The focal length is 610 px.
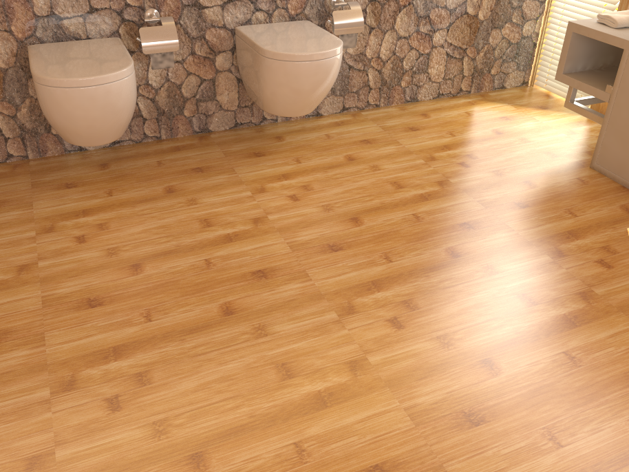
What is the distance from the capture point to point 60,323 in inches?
71.7

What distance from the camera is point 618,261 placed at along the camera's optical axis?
2.15m

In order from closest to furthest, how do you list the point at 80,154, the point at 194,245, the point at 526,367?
the point at 526,367 < the point at 194,245 < the point at 80,154

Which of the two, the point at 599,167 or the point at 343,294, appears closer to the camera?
the point at 343,294

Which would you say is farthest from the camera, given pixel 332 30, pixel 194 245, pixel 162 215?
pixel 332 30

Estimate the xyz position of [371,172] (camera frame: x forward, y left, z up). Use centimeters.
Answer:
(270, -25, 28)

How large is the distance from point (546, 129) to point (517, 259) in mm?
1275

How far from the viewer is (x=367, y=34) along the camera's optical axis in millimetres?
3076

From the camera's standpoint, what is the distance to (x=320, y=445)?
1474 millimetres

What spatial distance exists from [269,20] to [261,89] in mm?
413

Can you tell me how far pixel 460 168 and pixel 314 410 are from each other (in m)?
1.55

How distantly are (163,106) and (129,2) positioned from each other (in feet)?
1.57

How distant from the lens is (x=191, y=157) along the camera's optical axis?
9.17 feet

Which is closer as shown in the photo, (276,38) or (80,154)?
(276,38)

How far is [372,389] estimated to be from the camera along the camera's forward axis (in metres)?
1.63

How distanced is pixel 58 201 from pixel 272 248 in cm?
93

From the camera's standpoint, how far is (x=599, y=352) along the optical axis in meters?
1.77

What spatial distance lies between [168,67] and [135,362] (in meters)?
1.44

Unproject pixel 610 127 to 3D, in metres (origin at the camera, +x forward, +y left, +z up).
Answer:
(2.64, -1.27, 0.47)

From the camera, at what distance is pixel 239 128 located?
10.0ft

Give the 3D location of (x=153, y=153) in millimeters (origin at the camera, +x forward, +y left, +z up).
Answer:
(2820, 745, 381)

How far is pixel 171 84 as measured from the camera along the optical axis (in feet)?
9.20

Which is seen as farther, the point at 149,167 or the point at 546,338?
the point at 149,167
